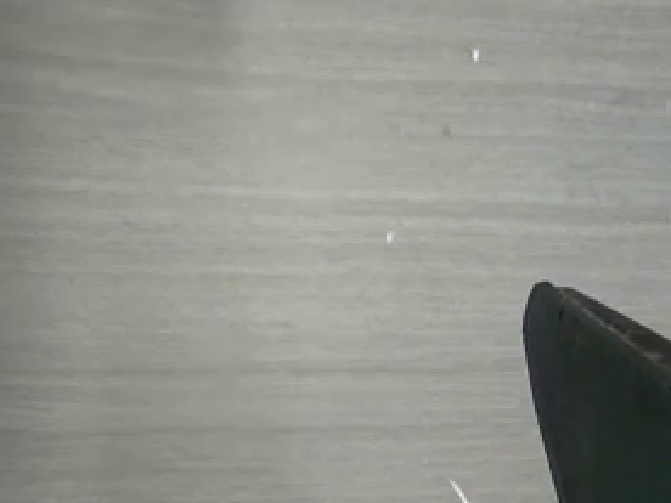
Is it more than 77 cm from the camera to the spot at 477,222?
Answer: no
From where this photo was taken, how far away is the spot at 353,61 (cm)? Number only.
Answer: 33.0
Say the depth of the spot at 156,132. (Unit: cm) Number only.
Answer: 32.6
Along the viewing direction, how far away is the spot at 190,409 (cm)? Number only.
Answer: 37.0
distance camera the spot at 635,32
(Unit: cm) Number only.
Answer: 34.7
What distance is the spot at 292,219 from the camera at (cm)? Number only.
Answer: 34.8
